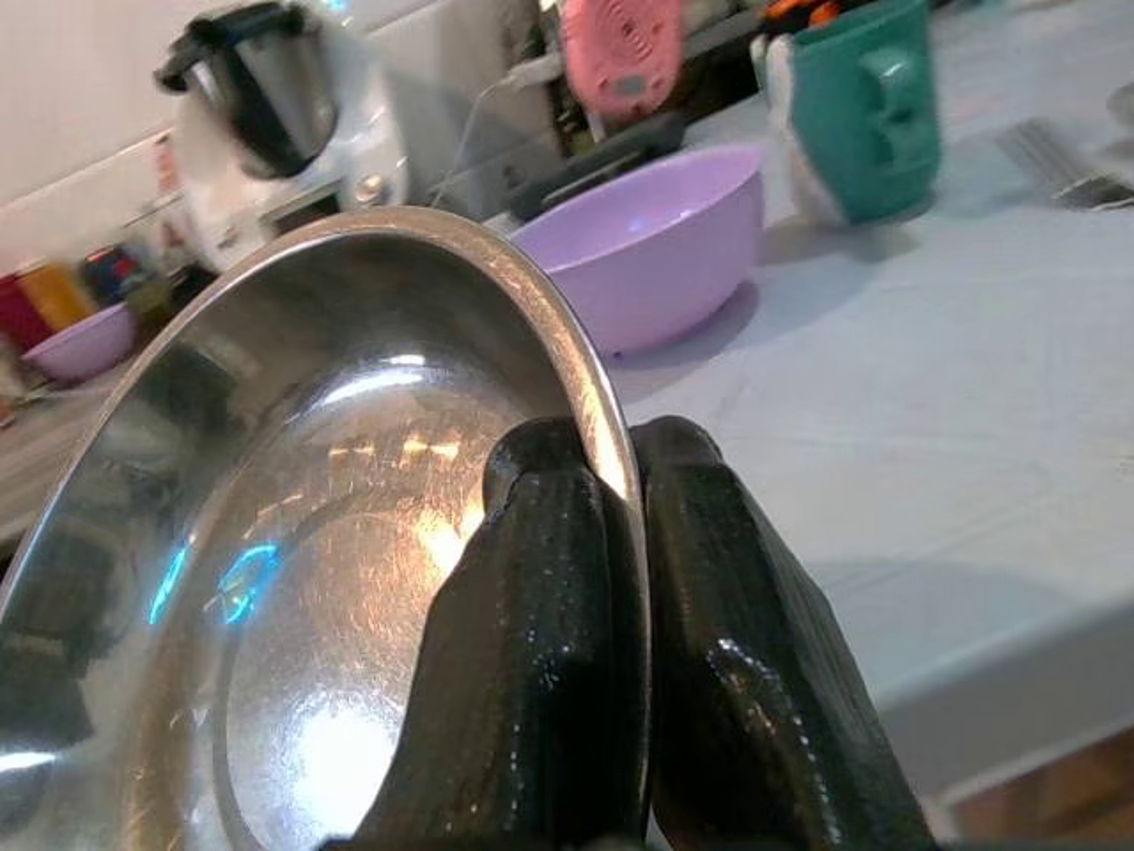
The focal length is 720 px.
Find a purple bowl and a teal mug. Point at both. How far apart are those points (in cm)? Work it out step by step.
Purple bowl: pixel (647, 252), depth: about 27.9 cm
Teal mug: pixel (847, 80), depth: about 32.1 cm
Offset in the image plane: about 12.7 cm
Depth offset = 32.1 - 27.9 = 4.2 cm
Total distance = sqrt(offset in the image plane^2 + depth offset^2) = sqrt(12.7^2 + 4.2^2) = 13.4 cm
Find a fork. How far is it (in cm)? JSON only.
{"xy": [1076, 185], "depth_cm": 31.6}
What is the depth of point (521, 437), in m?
0.089
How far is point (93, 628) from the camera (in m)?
0.169
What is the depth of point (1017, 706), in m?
0.155
